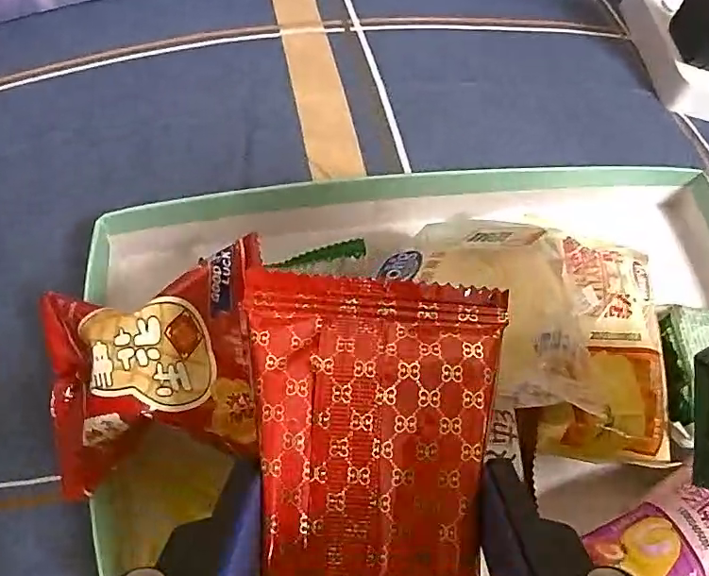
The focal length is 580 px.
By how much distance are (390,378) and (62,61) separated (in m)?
0.292

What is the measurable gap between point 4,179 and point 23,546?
177mm

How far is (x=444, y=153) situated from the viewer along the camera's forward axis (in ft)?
0.930

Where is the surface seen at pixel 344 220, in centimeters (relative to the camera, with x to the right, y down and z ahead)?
(-0.4, -2.9, 24.6)

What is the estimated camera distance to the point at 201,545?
0.276ft

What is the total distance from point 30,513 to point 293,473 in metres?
0.144

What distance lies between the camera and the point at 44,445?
0.199 metres

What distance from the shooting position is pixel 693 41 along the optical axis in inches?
11.82

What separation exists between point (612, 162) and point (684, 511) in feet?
0.642

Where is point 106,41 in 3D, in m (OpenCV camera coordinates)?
(-0.148, -0.149, 0.302)

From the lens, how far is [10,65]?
28.9cm

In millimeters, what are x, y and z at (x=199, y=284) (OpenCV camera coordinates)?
(-48, -1, 177)

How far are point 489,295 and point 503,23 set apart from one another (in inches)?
11.33

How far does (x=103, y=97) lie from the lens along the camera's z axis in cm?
28.1

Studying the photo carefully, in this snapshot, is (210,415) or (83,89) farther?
(83,89)

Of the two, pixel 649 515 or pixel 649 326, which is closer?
pixel 649 515

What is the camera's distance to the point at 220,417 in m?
0.164

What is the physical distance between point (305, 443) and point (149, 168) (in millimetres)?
194

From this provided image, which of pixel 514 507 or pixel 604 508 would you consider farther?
pixel 604 508

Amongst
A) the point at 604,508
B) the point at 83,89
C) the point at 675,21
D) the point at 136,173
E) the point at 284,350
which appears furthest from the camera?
the point at 675,21

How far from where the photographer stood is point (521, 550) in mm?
84

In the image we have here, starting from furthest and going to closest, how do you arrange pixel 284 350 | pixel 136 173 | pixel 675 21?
pixel 675 21 → pixel 136 173 → pixel 284 350

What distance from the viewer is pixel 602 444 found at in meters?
0.196
